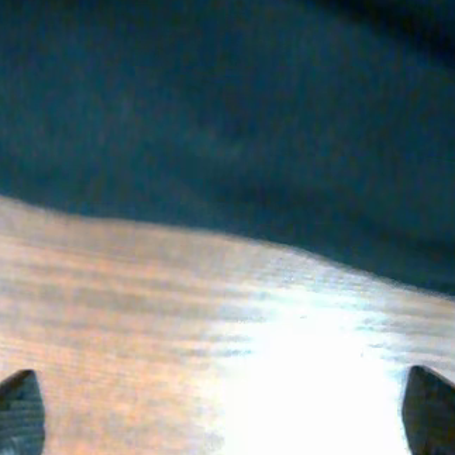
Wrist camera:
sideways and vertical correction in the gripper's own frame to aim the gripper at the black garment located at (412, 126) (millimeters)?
right: 62 mm, up: 37 mm

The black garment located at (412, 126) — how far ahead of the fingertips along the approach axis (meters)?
around 0.080 m

